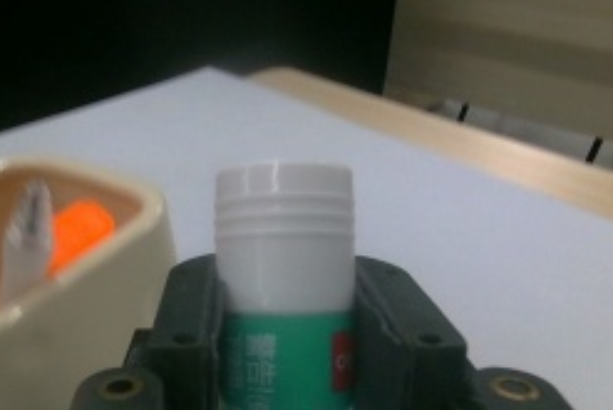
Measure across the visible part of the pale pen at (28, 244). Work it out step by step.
Physical size ~ 1.1 cm
Edge pixels: (3, 242), (50, 247)
Size in pixels = sqrt((50 - 3)**2 + (247 - 242)**2) = 47 px
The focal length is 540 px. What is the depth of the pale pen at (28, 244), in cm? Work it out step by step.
Depth = focal length * physical size / size in pixels = 540 * 1.1 / 47 = 12.6 cm
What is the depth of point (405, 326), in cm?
7.8
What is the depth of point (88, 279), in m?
0.138
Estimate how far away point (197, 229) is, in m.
0.343
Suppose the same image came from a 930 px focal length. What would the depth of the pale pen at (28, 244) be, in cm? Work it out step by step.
Depth = focal length * physical size / size in pixels = 930 * 1.1 / 47 = 21.8 cm
